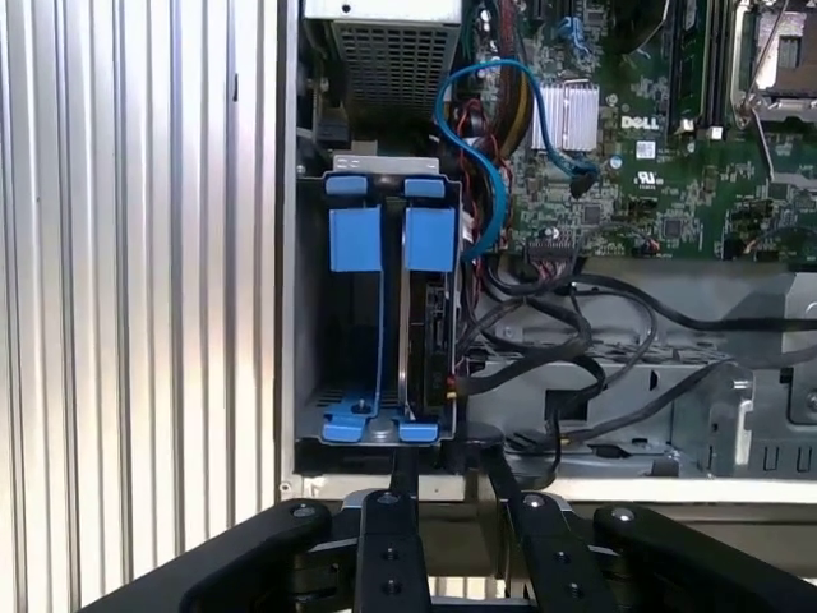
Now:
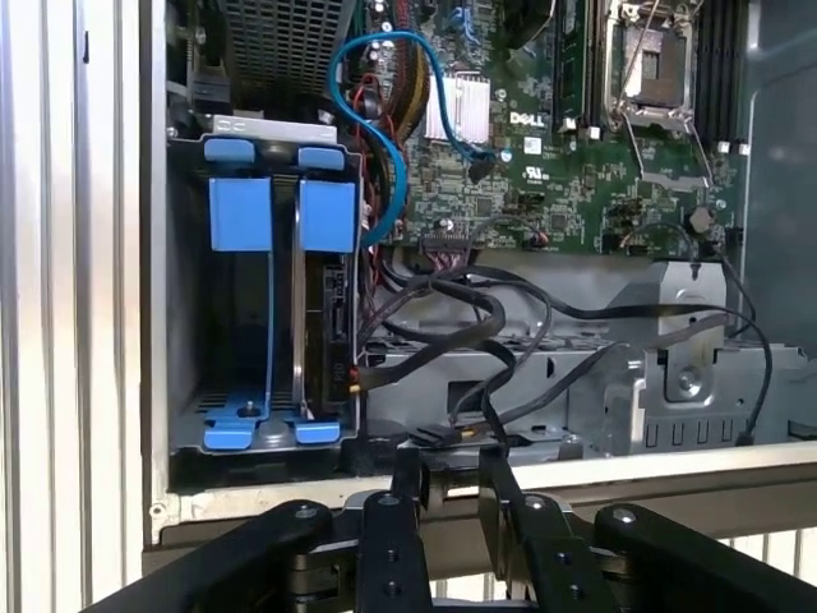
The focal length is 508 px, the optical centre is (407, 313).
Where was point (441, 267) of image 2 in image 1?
[545, 275]
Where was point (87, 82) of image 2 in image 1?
[236, 116]
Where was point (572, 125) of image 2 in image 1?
[689, 127]
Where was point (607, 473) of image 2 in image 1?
[704, 493]
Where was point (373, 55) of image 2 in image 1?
[480, 74]
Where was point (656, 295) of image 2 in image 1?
[781, 309]
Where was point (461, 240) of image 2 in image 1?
[566, 249]
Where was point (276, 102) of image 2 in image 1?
[390, 126]
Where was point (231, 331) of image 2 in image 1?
[349, 333]
